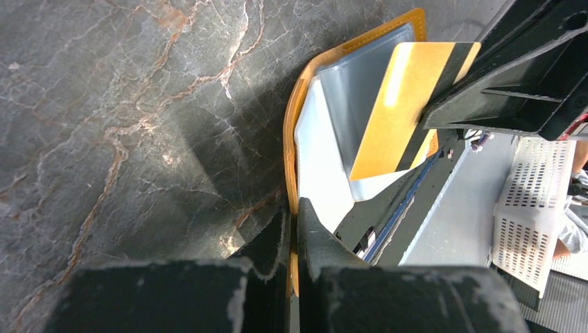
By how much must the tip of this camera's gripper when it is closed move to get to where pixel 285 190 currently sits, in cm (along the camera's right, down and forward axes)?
(-0.5, -0.6, 1.4)

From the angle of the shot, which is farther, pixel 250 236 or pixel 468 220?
pixel 468 220

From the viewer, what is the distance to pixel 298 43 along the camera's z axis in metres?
0.152

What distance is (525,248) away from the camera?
1.996 ft

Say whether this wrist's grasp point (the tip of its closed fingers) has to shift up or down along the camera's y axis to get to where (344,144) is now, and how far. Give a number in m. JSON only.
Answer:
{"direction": "up", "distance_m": 0.032}

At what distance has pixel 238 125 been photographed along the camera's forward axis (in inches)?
5.27

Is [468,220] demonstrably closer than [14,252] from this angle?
No

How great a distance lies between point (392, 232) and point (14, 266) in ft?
0.805

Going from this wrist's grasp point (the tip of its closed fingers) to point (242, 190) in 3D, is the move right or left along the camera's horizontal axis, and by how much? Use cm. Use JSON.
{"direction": "left", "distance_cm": 2.5}

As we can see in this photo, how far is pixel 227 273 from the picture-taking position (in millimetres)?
33

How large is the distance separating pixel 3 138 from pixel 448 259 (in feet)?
1.580

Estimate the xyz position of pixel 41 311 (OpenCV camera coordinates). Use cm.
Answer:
(-8.0, 4.5, 9.3)

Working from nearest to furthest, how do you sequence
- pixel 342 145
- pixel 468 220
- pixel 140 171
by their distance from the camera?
pixel 140 171 < pixel 342 145 < pixel 468 220

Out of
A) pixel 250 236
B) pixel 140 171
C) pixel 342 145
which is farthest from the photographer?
pixel 342 145

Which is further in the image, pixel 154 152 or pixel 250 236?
pixel 250 236

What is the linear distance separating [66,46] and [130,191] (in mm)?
48

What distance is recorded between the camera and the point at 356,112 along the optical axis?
0.167 meters

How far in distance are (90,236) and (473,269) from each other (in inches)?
4.37

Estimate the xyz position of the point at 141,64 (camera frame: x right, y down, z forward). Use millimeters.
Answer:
(-53, -35, 101)

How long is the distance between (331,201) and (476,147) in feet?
1.112

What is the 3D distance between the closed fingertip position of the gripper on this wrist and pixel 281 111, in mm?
47

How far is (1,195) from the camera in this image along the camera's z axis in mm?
82

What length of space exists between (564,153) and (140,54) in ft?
2.833

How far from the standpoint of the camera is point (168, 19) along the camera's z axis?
0.105 metres

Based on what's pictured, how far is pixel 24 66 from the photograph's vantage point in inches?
3.18

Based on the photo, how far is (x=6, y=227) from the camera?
0.274 feet

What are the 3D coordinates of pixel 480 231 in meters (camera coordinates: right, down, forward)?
(0.342, 0.120, 0.561)
